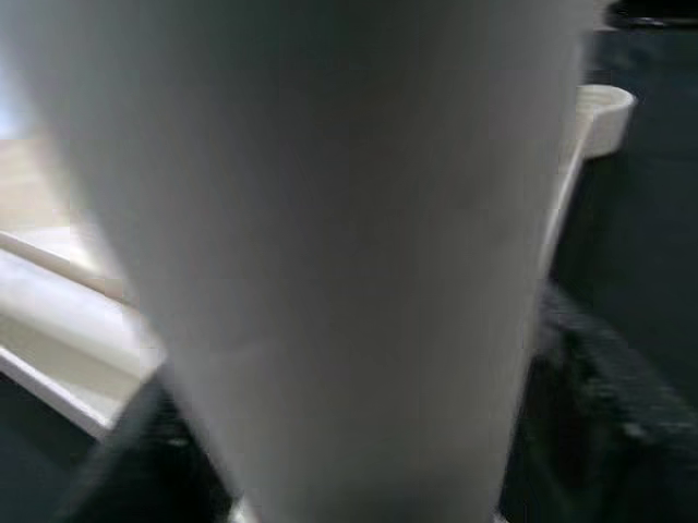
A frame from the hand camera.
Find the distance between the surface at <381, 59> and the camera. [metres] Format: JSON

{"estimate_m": 0.036}

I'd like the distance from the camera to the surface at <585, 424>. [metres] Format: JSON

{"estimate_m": 0.063}

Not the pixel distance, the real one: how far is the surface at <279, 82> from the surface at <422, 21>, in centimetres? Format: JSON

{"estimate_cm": 1.2}

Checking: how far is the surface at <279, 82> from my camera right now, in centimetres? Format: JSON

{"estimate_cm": 3.6}

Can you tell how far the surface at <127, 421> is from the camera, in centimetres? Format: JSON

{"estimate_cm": 6.2}

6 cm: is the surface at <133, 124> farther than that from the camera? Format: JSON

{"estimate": false}

